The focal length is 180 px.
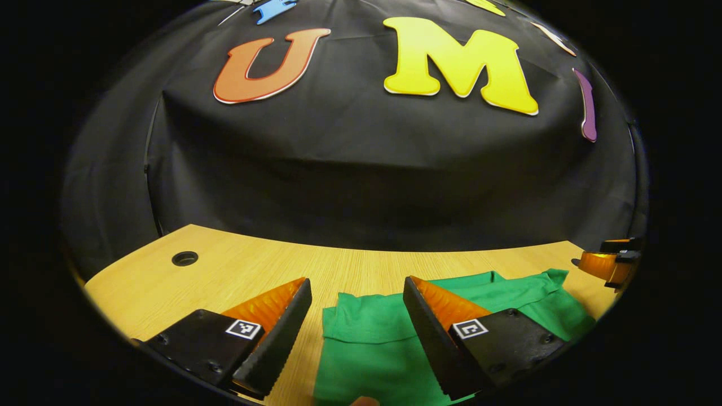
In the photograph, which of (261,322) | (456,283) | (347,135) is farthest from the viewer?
(347,135)

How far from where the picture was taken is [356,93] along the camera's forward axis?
29.3 centimetres

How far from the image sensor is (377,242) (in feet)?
1.278

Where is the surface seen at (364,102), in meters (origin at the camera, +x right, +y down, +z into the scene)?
(0.008, -0.227, 0.299)

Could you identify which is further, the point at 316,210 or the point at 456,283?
the point at 316,210

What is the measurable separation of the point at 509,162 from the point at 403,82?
0.963 feet

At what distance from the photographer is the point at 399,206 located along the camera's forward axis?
0.364 meters

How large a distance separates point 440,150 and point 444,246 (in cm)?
24.4

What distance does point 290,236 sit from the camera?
39.8 centimetres

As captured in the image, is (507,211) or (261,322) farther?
(507,211)

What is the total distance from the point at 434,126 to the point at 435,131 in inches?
0.41

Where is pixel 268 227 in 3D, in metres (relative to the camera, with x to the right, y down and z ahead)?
(-0.220, 0.061, 0.394)

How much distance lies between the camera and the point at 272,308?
0.283 ft

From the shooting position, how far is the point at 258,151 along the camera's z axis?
1.114 ft

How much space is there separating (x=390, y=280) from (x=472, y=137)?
334mm

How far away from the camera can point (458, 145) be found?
0.299 metres

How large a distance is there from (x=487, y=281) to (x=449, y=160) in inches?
10.34

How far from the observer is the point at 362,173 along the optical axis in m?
0.344

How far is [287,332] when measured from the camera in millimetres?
73

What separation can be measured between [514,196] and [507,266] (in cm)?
19.0

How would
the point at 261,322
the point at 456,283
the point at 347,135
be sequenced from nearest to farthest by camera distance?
the point at 261,322
the point at 456,283
the point at 347,135

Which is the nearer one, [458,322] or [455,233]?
[458,322]

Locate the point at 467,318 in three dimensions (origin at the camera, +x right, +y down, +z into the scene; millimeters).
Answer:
(62, 75, 71)
